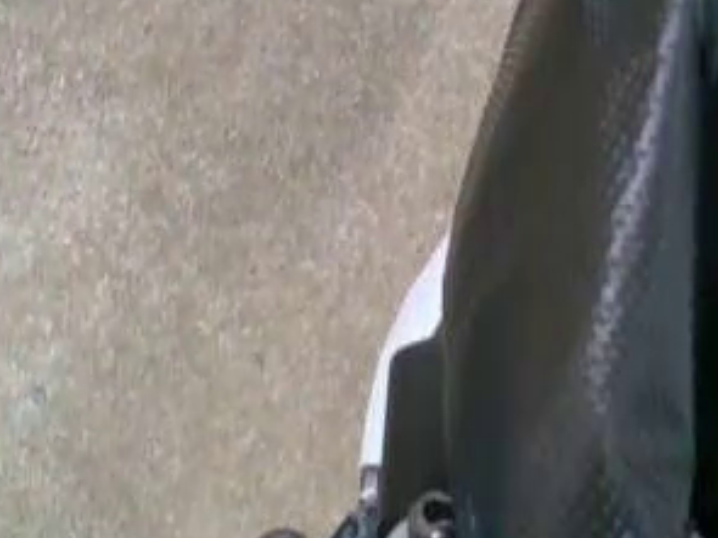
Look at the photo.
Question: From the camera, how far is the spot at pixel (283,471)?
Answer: 47.5 cm.

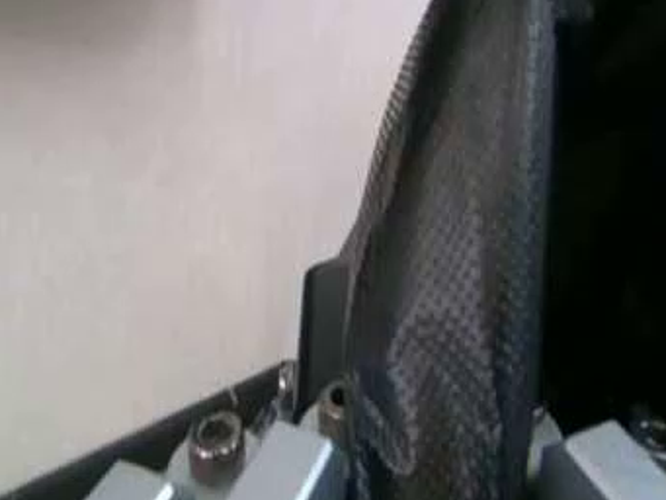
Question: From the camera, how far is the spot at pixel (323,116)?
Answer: 65.2 cm.

